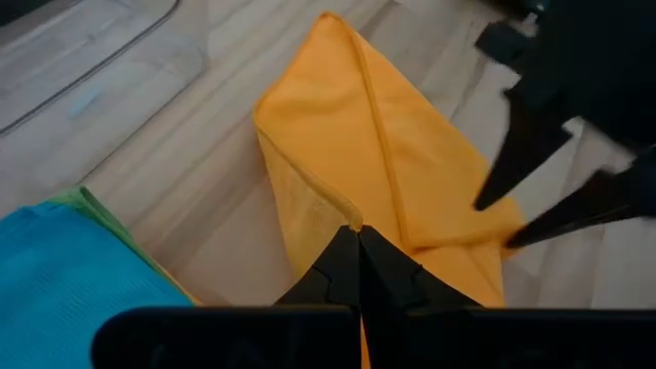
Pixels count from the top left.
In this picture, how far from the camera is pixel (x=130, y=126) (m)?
0.265 metres
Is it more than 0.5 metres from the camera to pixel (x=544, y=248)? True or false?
false
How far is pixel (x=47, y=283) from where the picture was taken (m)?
0.154 metres
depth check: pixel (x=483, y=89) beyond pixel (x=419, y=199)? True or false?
true
